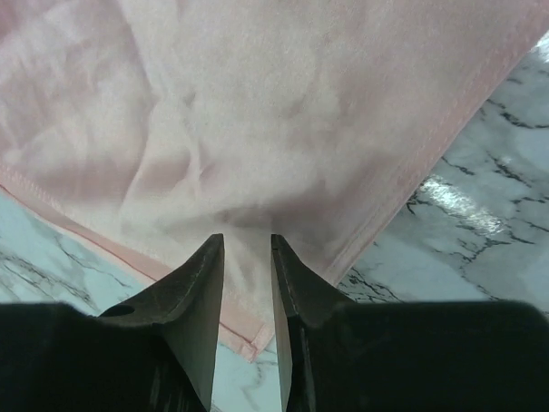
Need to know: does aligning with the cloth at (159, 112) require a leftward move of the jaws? Yes
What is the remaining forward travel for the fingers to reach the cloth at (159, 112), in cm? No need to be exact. The fingertips would draw level with the cloth at (159, 112) after a forward move of 4 centimeters.
